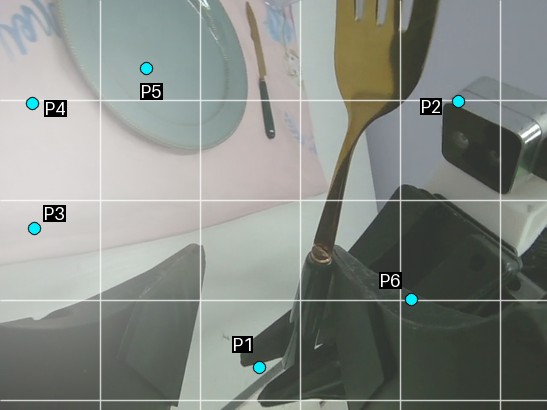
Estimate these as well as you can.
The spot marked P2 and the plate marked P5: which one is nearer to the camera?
It's the spot marked P2.

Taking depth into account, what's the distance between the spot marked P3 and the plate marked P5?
Somewhere around 0.179 metres.

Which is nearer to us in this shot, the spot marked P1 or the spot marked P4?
I'd say the spot marked P4.

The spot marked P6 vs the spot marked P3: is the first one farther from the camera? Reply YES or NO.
NO.

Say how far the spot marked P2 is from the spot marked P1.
My estimate is 0.380 metres.

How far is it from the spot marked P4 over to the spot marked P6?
Straight line: 0.288 metres.

